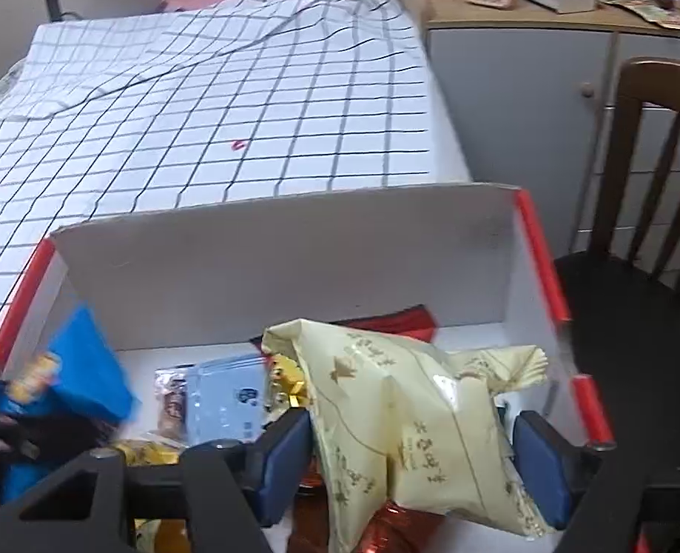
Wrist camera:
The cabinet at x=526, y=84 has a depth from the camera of 77 centimeters.
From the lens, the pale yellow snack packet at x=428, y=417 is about 12 centimeters away.
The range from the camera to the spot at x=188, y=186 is 51 centimeters.
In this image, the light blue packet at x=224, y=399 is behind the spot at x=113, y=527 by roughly 24 centimeters.
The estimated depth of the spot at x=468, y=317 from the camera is 34 centimeters.
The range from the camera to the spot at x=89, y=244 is 31 centimeters.
